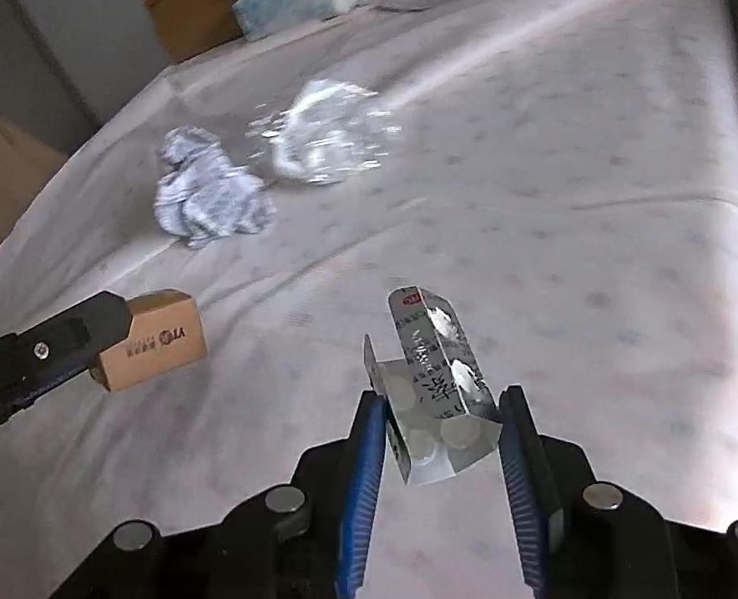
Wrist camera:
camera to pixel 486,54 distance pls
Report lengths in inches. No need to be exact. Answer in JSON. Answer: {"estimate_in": 13}
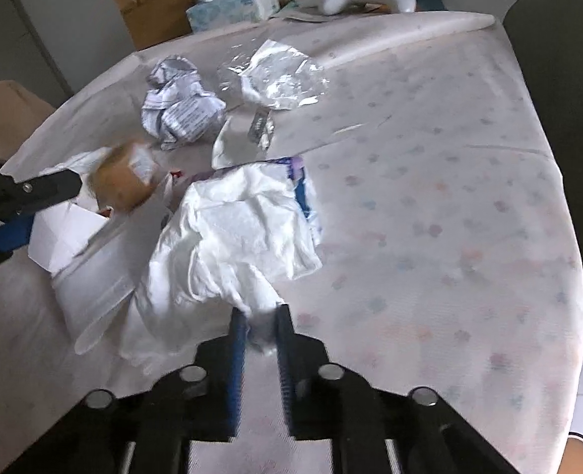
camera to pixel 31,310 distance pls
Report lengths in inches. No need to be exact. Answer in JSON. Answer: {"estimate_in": 6}
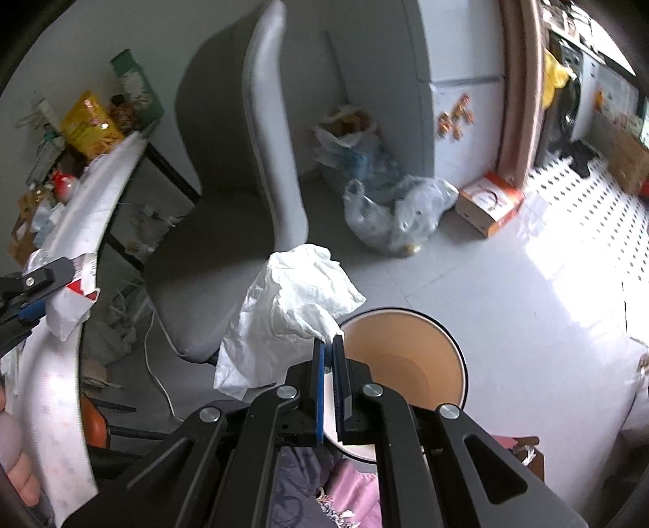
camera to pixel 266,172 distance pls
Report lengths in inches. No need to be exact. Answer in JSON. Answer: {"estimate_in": 13}
